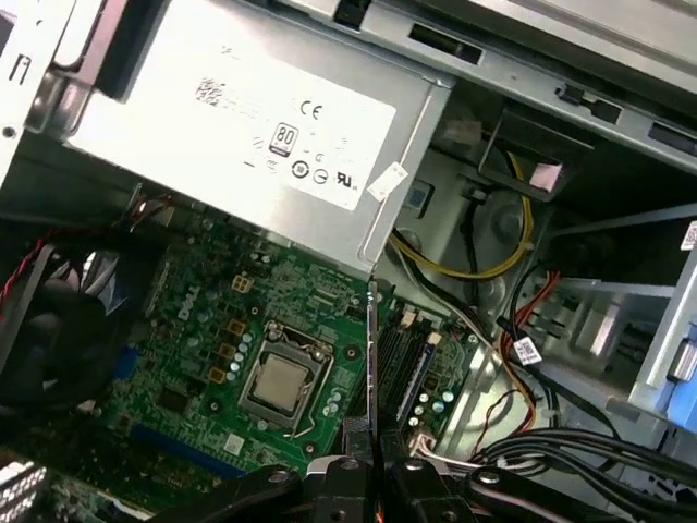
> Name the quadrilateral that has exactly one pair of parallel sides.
A trapezoid (trapezium)
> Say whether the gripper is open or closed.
Closed, or nearly so
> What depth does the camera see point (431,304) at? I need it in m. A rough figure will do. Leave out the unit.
0.31
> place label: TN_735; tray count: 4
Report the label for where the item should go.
The item should go to the place labelled TN_735.
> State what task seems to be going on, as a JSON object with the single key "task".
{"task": "working on the inside of an open desktop computer, possibly taking it apart or servicing it"}
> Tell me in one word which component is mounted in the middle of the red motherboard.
Green
